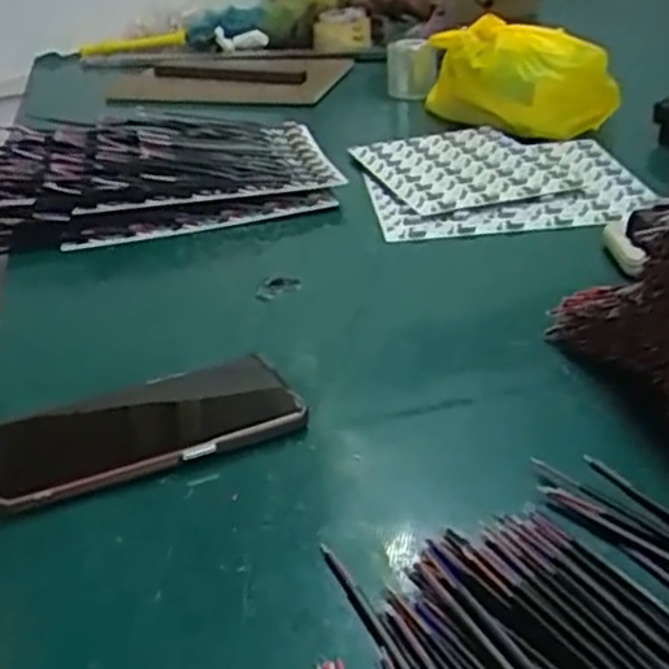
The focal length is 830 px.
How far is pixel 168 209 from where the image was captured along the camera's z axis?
71.3cm

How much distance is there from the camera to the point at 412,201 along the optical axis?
27.88 inches

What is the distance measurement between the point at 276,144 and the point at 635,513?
1.902ft

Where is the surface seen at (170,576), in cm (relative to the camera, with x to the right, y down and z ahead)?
(-7.0, 10.4, 35.6)

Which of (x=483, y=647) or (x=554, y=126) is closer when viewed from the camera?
(x=483, y=647)

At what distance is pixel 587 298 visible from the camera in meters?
0.488

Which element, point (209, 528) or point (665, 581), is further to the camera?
point (209, 528)

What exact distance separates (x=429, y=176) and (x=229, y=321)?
22.4 cm

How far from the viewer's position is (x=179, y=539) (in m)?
0.374

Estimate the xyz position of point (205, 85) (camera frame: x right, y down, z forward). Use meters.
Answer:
(-0.181, -0.351, 1.150)

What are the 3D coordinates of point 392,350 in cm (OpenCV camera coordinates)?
(5.0, 1.3, 71.3)

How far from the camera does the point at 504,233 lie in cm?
66.2

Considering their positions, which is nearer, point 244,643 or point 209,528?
point 244,643

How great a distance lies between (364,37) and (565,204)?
694mm

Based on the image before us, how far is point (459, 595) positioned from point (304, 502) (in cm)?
9.6

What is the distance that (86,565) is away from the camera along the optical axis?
367 millimetres

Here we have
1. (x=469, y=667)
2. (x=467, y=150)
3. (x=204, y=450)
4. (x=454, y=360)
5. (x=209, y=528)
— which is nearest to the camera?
(x=469, y=667)

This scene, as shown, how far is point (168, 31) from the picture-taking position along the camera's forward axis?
134.9cm

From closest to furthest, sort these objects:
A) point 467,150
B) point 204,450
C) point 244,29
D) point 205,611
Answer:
point 205,611 < point 204,450 < point 467,150 < point 244,29

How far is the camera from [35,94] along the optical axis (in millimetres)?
1339

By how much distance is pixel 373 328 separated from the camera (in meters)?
0.706

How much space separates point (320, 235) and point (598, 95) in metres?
0.323
